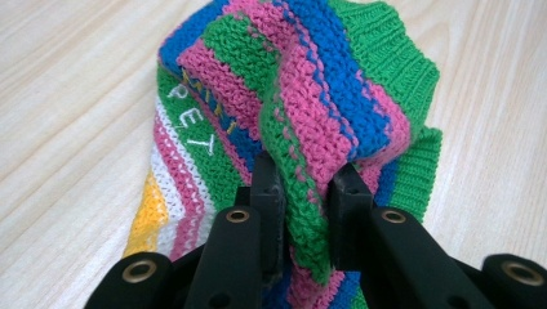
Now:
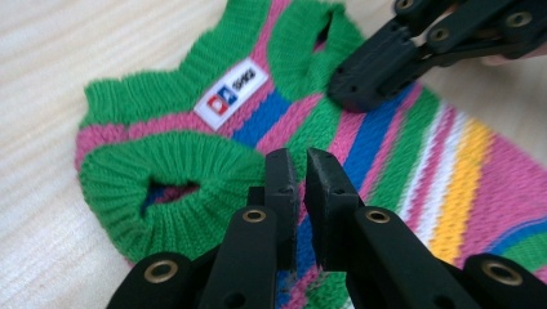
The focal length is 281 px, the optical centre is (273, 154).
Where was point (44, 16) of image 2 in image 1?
[133, 68]
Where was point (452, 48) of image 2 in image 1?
moved
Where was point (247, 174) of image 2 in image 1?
hidden
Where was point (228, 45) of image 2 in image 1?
hidden
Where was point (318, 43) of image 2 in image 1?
hidden
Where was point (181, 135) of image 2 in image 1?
hidden
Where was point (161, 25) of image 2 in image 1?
hidden
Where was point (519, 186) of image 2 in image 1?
out of view
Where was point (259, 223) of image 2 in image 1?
on the gripper
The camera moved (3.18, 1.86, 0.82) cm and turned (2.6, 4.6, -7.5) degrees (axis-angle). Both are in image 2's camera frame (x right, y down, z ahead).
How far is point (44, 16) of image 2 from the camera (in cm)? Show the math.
In image 1: (133, 68)
Lens distortion: small
Without the rotation = (133, 68) rotated by (-2.6, -4.6, 7.5) degrees = (118, 59)
Disparity in x = 118 - 44 = 74 px
Pixels from centre = 118 - 273 = -155 px
Depth = (focal length * move right - pixels from centre * move ahead) / disparity = (281 * 3.18 - (-155) * 0.82) / 74 = (893.58 - (-127.1)) / 74 = 1020.68 / 74 = 13.8 cm
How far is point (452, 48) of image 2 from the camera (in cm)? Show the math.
In image 1: it moved, so can't triangulate
Depth ≈ 10.5 cm
